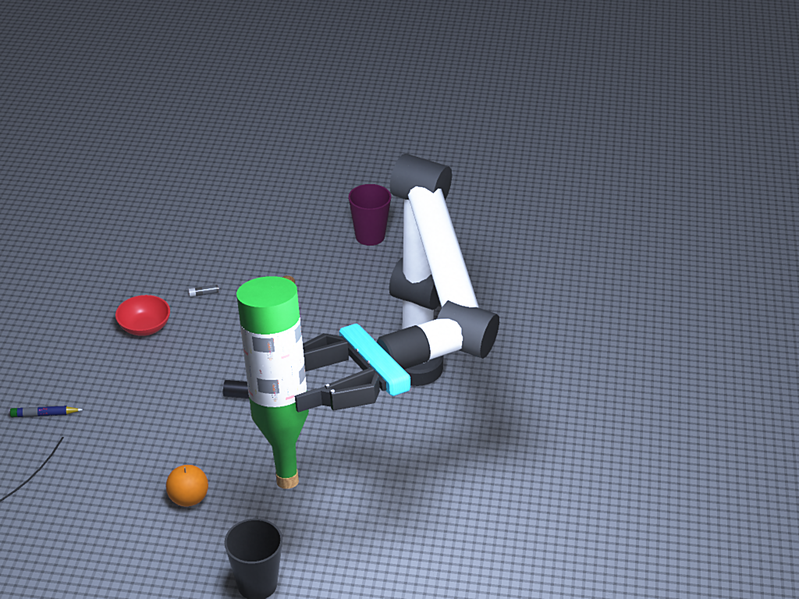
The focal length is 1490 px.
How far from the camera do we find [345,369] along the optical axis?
94.90 inches

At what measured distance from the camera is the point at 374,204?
2.66 m

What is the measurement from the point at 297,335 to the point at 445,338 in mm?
230

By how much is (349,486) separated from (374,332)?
0.34 metres

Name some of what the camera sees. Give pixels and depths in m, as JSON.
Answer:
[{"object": "marker", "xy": [42, 411], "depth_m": 2.316}]

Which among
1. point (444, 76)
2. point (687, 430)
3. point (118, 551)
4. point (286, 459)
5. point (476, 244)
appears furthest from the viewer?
point (444, 76)

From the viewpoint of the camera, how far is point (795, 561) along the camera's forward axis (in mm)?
2116

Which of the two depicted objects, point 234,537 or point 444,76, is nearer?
point 234,537

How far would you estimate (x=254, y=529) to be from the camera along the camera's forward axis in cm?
205.3

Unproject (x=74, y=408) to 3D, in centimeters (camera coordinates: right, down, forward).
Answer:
(-50.8, 17.0, 232.4)

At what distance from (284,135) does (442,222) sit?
0.89 metres

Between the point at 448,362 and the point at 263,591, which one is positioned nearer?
the point at 263,591

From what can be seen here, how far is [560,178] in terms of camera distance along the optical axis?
281.2 centimetres

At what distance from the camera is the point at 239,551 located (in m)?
2.06

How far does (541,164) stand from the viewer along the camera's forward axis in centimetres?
284.4

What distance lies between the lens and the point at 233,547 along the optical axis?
204.5 cm

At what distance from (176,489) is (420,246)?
19.87 inches

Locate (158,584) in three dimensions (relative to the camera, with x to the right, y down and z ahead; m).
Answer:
(-0.338, 0.399, 2.077)
